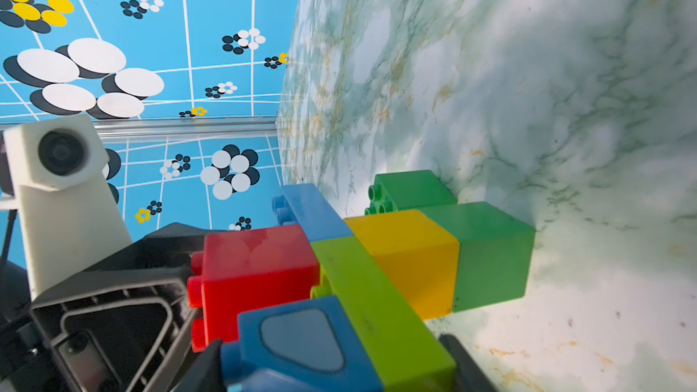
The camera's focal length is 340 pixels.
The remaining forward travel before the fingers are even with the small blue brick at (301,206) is 7.1cm.
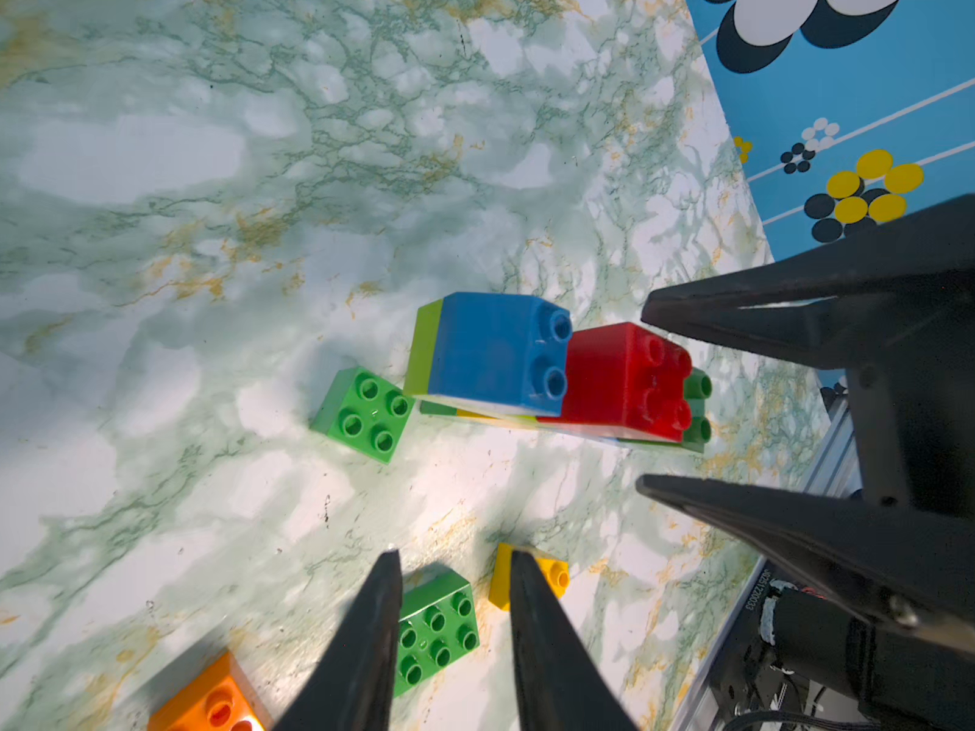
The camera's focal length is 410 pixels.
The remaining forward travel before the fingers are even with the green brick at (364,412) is 8.7cm.
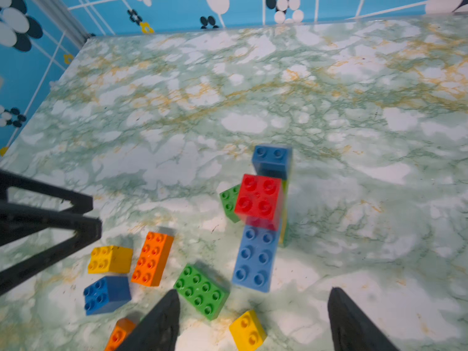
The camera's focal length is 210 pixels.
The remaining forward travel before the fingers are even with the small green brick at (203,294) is 10.4cm.
